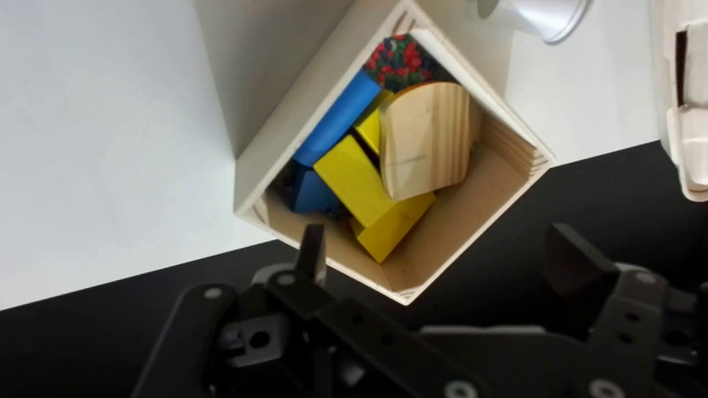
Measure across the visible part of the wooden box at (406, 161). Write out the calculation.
True size ≈ 14.3 cm
Opposite edges: (297, 79), (490, 224)
Size in pixels = √((490 - 297)² + (224 - 79)²) = 241 px
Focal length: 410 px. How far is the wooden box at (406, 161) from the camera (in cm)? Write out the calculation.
Distance = focal length × true size / size in pixels = 410 × 14.3 / 241 = 24.3 cm
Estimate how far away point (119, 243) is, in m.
0.267
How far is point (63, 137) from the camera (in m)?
0.226
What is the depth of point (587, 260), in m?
0.131
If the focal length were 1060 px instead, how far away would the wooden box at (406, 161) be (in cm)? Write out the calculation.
Distance = focal length × true size / size in pixels = 1060 × 14.3 / 241 = 62.9 cm
